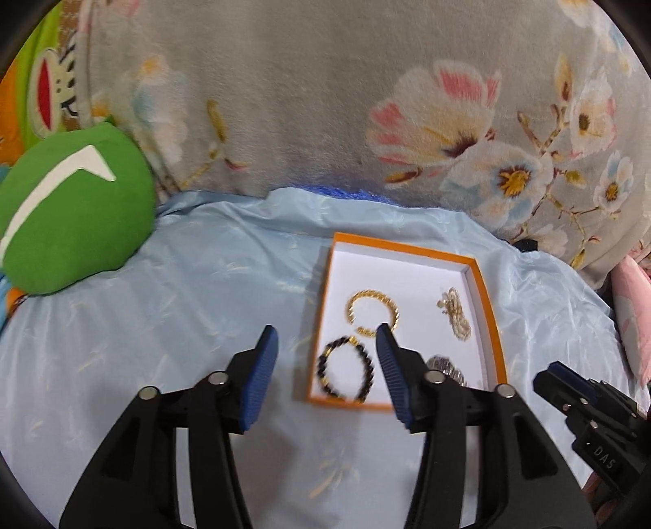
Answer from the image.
Input: From this vantage point, how far off is the point at 330,240, in mm? Reply in plain English.
Output: The photo places the point at 330,240 at a depth of 348 mm.
Input: Let me know the depth of the point at 199,66. Answer in mm. Reply in plain English.
Output: The z-distance from the camera to the point at 199,66 is 226 mm.
Input: Report the depth value at the point at 333,401. Answer in mm. Reply in plain English.
Output: In camera coordinates, the point at 333,401 has a depth of 180 mm.
Input: Is the distance from the camera to the point at 459,311 greater than the distance to the point at 296,232?
Output: No.
